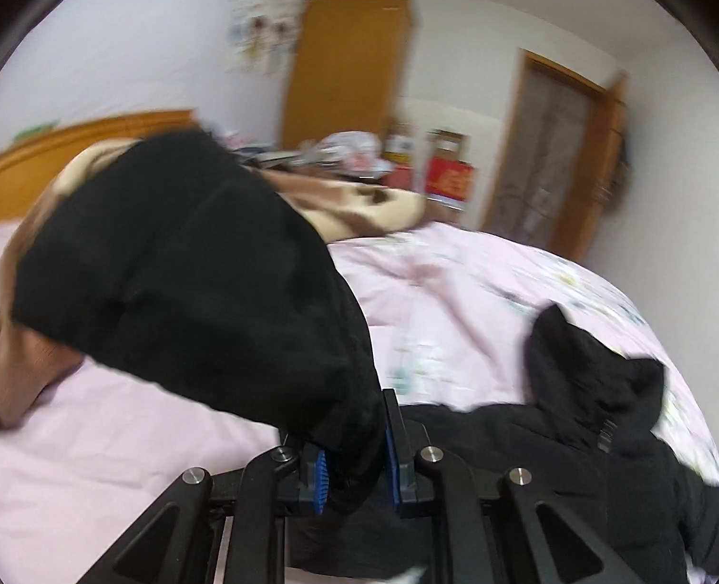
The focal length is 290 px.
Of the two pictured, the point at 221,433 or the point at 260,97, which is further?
the point at 260,97

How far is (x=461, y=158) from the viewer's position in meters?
2.17

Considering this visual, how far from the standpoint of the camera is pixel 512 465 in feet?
0.80

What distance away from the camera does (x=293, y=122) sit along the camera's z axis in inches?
76.42

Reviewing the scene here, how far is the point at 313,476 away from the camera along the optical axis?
0.211ft

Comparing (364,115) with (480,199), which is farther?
(480,199)

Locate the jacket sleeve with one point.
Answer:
[185,282]

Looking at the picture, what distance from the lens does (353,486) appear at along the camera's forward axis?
0.10 meters

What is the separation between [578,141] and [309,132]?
8.142ft

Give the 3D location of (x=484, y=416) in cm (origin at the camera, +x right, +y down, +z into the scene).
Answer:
(14.8, 14.3, 30.0)

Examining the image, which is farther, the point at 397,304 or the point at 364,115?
the point at 364,115

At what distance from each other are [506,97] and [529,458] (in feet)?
8.89

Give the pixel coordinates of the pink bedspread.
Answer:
(123, 440)

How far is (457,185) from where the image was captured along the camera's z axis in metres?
2.22

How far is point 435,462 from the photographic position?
0.219 feet

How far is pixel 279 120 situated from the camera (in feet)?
6.38

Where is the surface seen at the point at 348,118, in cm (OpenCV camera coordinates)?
(-7.5, -125.8, 185.9)

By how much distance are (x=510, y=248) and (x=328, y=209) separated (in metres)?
0.64

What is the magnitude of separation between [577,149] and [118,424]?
11.094ft
